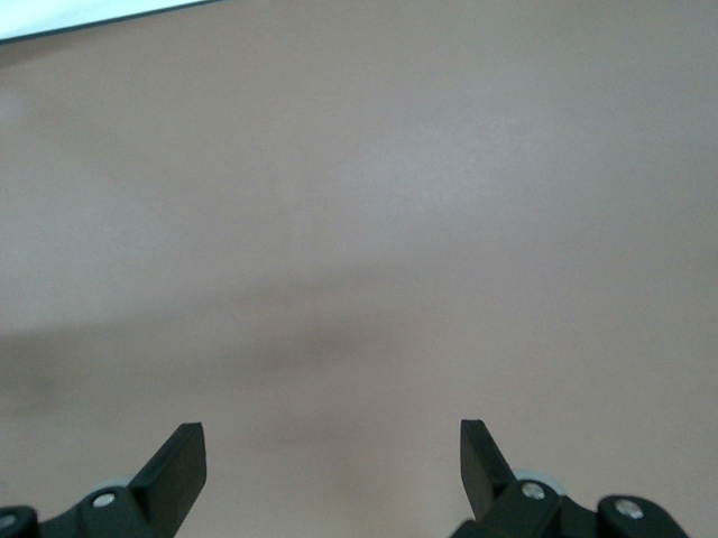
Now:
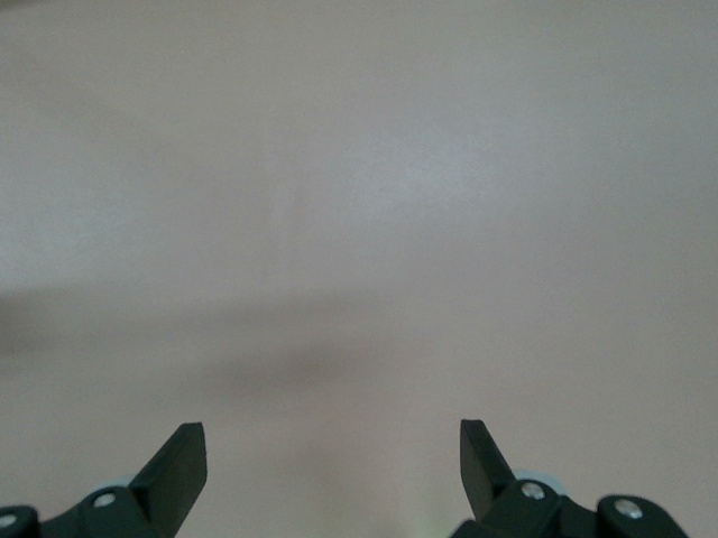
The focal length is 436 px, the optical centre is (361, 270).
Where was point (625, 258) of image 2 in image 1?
[633, 258]
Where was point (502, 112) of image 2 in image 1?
[511, 114]
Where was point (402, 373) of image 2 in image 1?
[411, 371]
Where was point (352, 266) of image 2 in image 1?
[363, 268]
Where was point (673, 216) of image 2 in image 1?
[684, 217]
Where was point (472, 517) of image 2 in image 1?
on the gripper
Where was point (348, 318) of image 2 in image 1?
[359, 319]
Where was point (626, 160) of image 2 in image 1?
[638, 161]
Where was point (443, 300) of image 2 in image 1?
[452, 301]
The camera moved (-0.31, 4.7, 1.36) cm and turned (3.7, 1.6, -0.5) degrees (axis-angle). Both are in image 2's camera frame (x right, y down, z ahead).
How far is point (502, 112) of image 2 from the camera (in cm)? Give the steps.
In image 1: (511, 114)
Lens distortion: small
Without the rotation = (511, 114) rotated by (-3.7, -1.6, 0.5) degrees = (496, 148)
Shift in y = 148 - 112 = 36 px
Pixels from centre = 148 - 270 = -122 px
Depth = (focal length × move down - pixels from centre × move ahead) / shift = (436 × 4.7 - (-122) × 1.36) / 36 = (2049.2 - (-165.92)) / 36 = 2215.12 / 36 = 61.5 cm
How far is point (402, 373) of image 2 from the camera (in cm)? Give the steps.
In image 1: (411, 371)
Lens distortion: small
Without the rotation = (411, 371) rotated by (-3.7, -1.6, 0.5) degrees = (398, 401)
Shift in y = 401 - 373 = 28 px
Pixels from centre = 401 - 270 = 131 px
Depth = (focal length × move down - pixels from centre × move ahead) / shift = (436 × 4.7 - 131 × 1.36) / 28 = (2049.2 - 178.16) / 28 = 1871.04 / 28 = 66.8 cm
